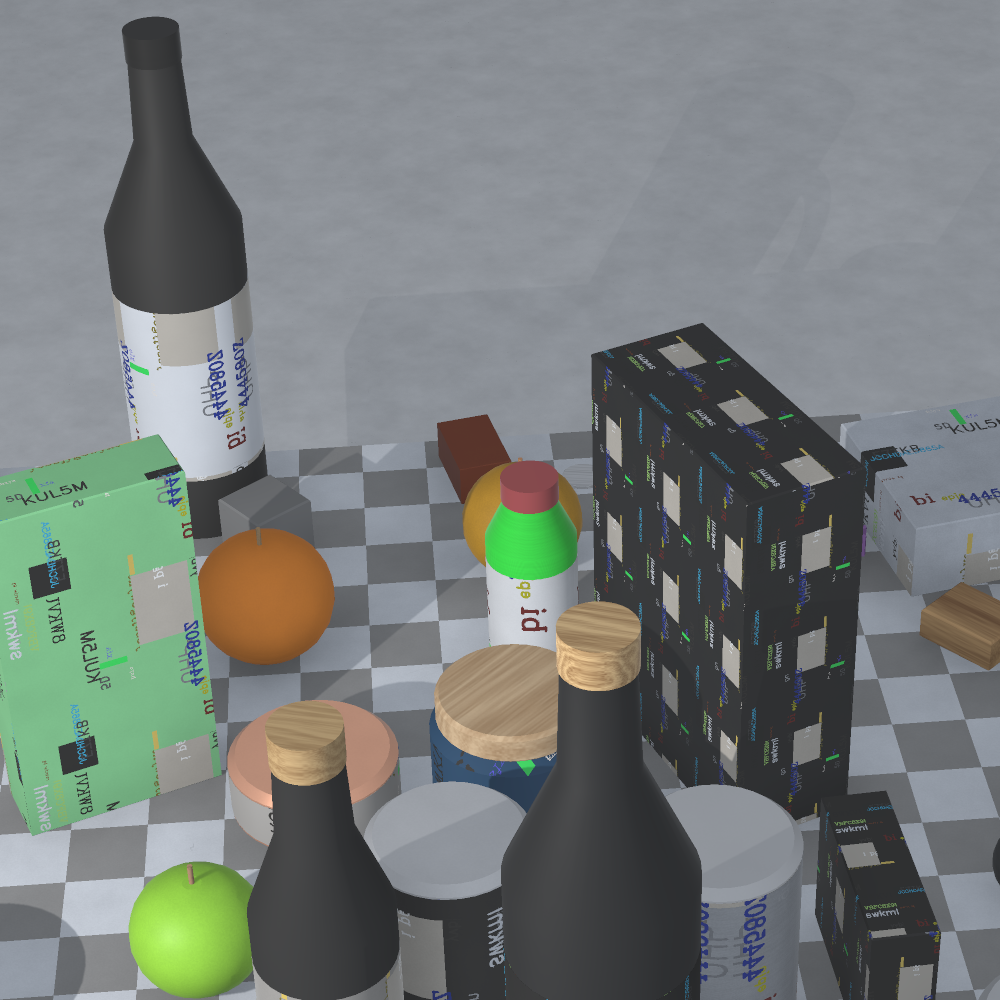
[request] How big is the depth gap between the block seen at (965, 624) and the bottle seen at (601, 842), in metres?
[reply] 0.43 m.
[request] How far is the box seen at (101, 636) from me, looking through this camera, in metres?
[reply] That's 1.23 m.
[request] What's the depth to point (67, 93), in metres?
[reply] 3.63 m.
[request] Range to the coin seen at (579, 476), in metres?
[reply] The coin seen at (579, 476) sits about 1.52 m away.
